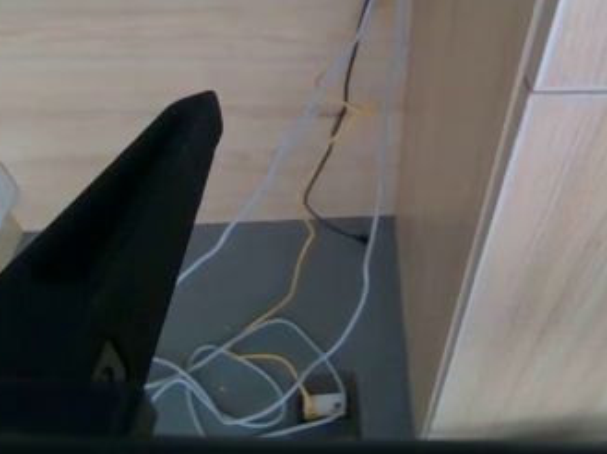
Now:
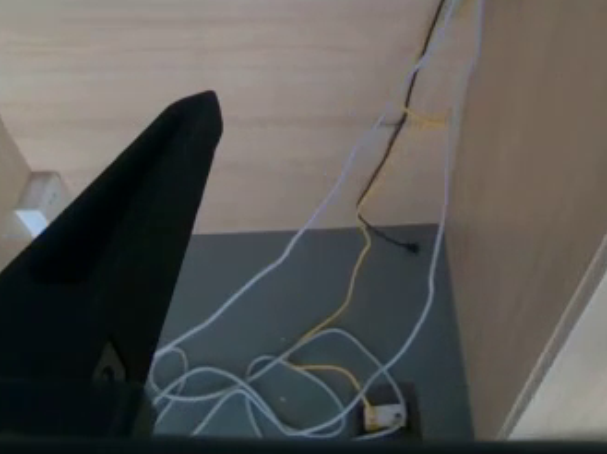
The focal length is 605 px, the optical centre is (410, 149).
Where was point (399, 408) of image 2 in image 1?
[339, 397]
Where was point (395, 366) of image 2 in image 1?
[335, 355]
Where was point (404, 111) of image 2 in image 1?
[344, 102]
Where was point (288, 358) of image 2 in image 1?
[231, 348]
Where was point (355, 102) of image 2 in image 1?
[293, 91]
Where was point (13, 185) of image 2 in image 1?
out of view
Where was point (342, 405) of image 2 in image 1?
[281, 394]
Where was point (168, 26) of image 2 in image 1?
[99, 14]
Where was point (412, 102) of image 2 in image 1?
[350, 93]
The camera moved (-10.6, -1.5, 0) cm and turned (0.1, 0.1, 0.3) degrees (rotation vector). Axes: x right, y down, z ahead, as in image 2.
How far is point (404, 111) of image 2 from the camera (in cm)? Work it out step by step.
Same point in image 1: (344, 102)
Lens distortion: small
Corrected for the turn = (344, 102) rotated by (-0.1, -0.1, -0.3) degrees = (343, 103)
Shift in x = 343 - 404 = -61 px
Pixels from centre = 343 - 410 = -67 px
Depth = (focal length * move right - pixels from centre * move ahead) / shift = (605 * (-10.6) - (-67) * 0) / (-61) = (-6413 - 0) / (-61) = -6413 / (-61) = 105.1 cm
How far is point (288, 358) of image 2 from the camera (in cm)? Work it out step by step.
Same point in image 1: (231, 348)
Lens distortion: small
Corrected for the turn = (231, 348) rotated by (-0.1, -0.1, -0.3) degrees = (231, 350)
Shift in x = 231 - 288 = -57 px
Pixels from centre = 231 - 410 = -179 px
Depth = (focal length * move right - pixels from centre * move ahead) / shift = (605 * (-10.6) - (-179) * 0) / (-57) = (-6413 - 0) / (-57) = -6413 / (-57) = 112.5 cm
